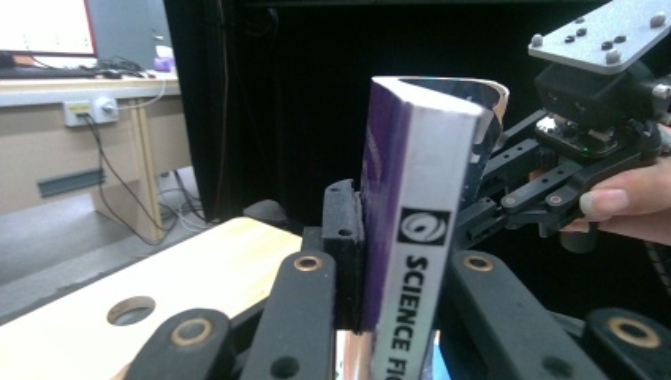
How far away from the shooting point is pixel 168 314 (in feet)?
1.26

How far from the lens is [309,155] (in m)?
1.49

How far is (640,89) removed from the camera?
16.5 centimetres

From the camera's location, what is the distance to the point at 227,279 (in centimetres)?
44.6

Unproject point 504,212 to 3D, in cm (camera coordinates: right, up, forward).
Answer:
(9.6, -1.4, 19.4)

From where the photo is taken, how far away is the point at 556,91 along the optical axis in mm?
193

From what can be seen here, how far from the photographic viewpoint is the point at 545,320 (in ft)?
0.18

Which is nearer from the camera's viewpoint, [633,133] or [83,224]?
[633,133]

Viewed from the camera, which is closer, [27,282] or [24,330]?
[24,330]

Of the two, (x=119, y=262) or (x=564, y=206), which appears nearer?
(x=564, y=206)

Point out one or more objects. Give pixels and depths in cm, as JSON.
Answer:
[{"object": "dark magazine", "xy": [412, 238], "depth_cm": 5.6}]

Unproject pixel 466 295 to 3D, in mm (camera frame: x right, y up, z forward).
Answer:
(25, -20, 64)

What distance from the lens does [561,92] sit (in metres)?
0.19

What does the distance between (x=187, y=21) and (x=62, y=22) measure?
0.59 metres

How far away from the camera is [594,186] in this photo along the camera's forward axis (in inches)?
7.05

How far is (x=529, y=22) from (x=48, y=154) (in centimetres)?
153.3

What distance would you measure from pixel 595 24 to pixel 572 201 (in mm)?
96

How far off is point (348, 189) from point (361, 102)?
3.876 feet
